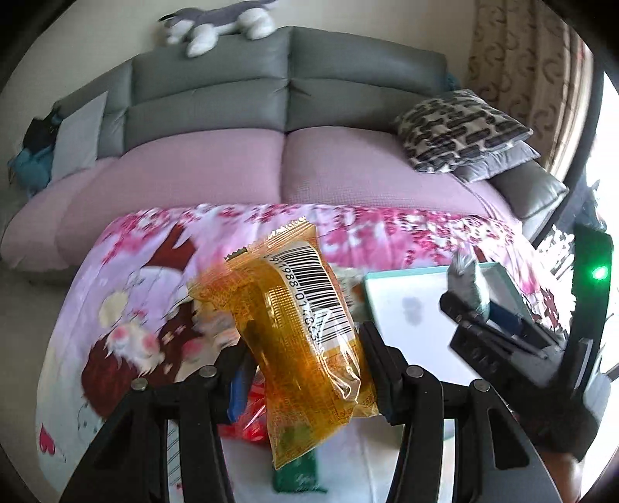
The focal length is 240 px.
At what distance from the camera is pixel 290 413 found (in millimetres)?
83

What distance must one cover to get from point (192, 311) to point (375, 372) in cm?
26.5

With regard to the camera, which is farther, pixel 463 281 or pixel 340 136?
pixel 340 136

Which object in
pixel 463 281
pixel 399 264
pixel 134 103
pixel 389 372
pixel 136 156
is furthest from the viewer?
pixel 134 103

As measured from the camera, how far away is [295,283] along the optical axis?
93 millimetres

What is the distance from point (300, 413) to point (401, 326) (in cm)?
24.0

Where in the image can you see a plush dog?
[220,23]

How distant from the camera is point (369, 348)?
91 mm

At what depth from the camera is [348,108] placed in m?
0.78

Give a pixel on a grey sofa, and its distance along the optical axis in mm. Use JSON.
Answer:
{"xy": [290, 85], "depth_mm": 766}

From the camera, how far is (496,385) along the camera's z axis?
0.09m

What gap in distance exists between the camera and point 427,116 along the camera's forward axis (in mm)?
553

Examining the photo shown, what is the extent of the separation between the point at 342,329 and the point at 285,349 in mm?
23

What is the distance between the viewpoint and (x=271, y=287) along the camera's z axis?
0.09m

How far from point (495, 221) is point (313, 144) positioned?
0.58 metres

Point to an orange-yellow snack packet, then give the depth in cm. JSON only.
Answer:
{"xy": [298, 328], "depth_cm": 8.4}

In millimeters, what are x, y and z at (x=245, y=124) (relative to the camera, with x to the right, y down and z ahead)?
(-246, -558, 791)

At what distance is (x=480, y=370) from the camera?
0.324 feet

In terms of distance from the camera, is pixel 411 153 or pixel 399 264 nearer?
pixel 399 264

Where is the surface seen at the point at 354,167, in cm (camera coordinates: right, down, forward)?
(11.5, -25.0, 55.5)

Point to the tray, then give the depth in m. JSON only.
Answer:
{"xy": [410, 294], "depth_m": 0.317}
